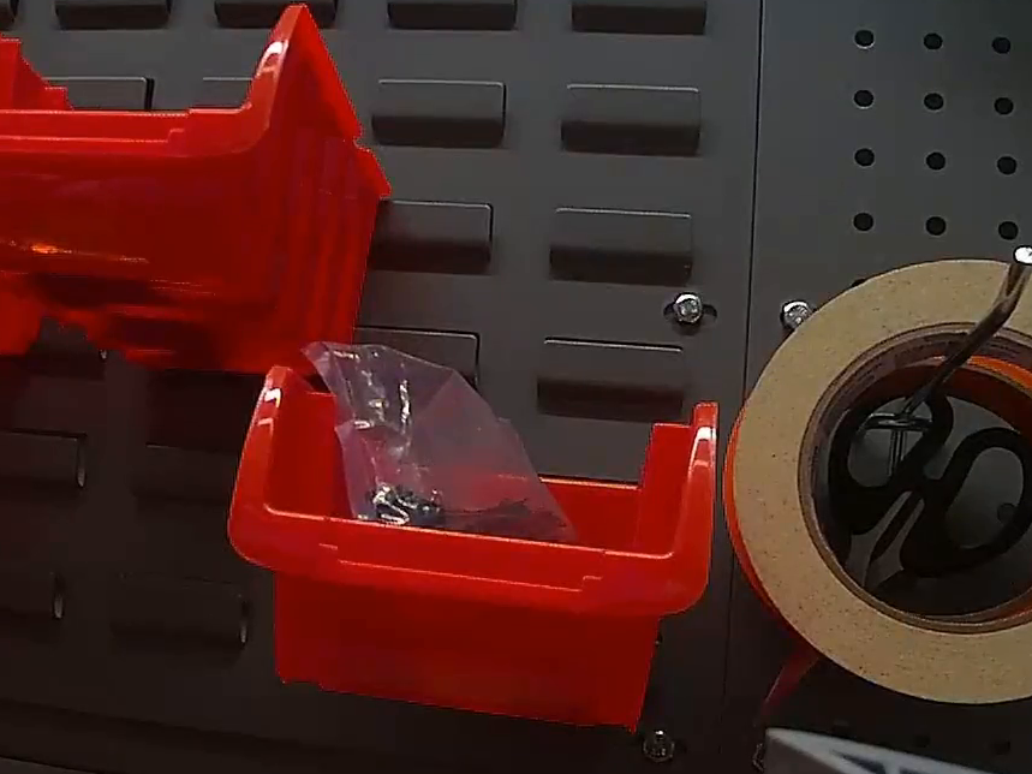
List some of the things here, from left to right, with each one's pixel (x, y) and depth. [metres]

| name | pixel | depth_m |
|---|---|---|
| clear plastic bag | [419, 446] | 0.304 |
| red plastic bin | [507, 626] | 0.253 |

